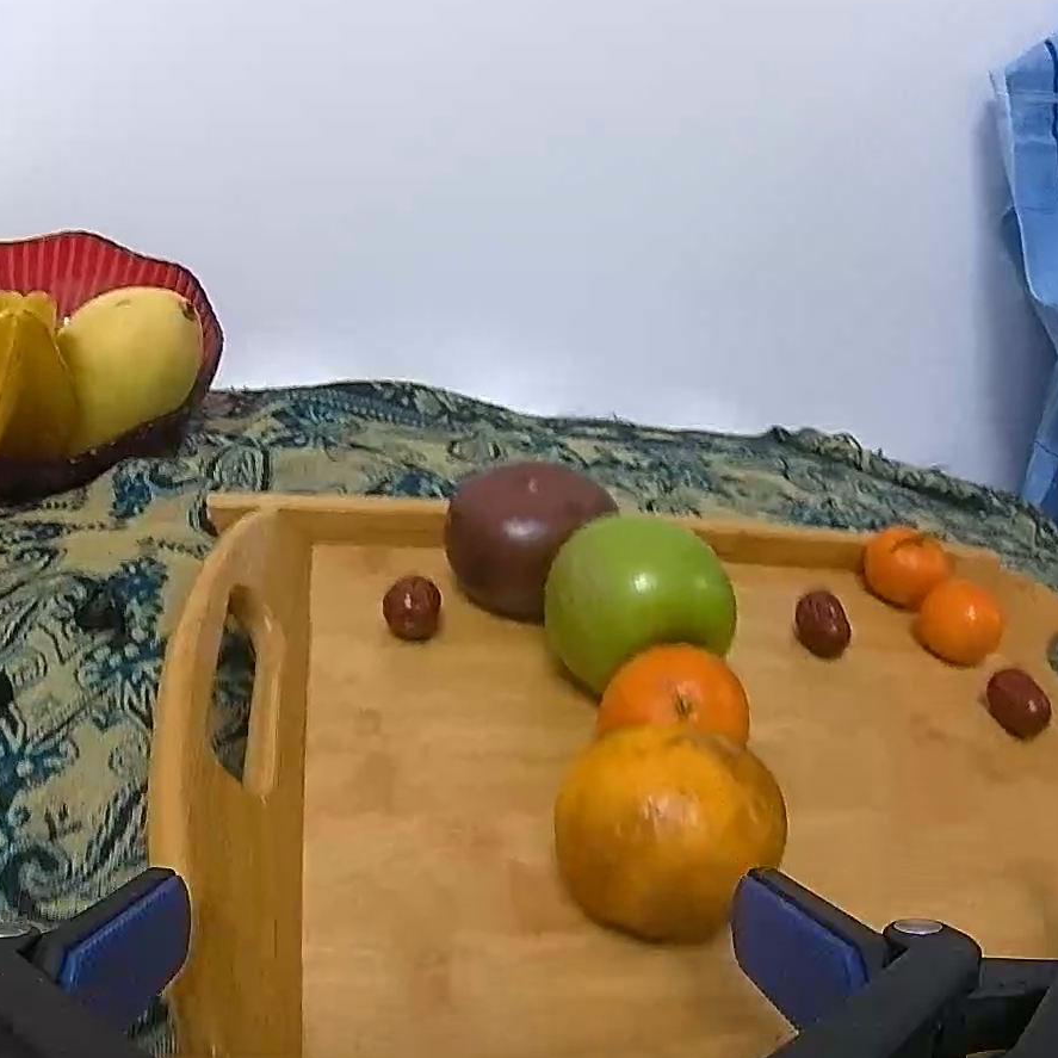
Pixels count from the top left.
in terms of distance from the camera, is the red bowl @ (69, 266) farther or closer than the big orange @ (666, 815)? Farther.
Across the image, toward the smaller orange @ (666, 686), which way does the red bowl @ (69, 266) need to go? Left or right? Right.
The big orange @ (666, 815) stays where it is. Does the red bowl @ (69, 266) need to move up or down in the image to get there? Down.
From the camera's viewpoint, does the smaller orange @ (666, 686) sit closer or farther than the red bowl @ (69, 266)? Closer.
